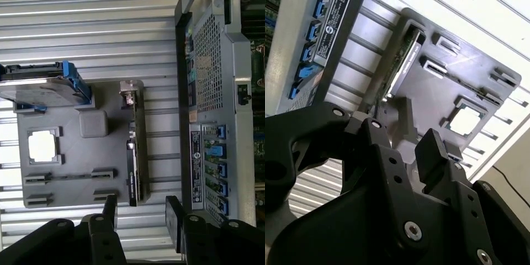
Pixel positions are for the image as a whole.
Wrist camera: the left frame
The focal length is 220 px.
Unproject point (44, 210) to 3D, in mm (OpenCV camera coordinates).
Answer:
(-154, 136, 374)

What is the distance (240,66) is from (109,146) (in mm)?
231

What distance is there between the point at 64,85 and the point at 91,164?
0.169 meters

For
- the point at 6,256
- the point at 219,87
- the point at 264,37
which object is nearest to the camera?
the point at 6,256

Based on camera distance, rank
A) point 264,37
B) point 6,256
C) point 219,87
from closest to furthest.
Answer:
1. point 6,256
2. point 219,87
3. point 264,37

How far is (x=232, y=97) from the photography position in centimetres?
21.3

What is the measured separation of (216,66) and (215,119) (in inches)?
2.30

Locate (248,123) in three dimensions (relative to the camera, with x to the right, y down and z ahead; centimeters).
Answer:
(11.0, -0.8, 20.9)

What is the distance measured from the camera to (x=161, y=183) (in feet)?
1.245

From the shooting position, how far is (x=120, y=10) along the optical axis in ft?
1.230

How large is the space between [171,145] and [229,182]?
0.517 ft

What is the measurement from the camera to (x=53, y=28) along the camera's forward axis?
372 mm

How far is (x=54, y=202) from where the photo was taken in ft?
1.207

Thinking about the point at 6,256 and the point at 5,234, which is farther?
the point at 5,234

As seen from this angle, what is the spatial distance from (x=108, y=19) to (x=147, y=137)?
0.214 m

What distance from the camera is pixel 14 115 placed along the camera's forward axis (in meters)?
0.369

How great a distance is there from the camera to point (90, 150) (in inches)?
14.48

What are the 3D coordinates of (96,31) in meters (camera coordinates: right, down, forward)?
(-0.061, -0.173, 0.374)

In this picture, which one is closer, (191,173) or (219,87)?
(219,87)

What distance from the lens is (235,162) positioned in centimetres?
21.4

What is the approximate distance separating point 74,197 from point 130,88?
22.1 cm

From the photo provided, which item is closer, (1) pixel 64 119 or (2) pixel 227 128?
(2) pixel 227 128

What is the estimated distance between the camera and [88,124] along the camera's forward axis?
231 millimetres
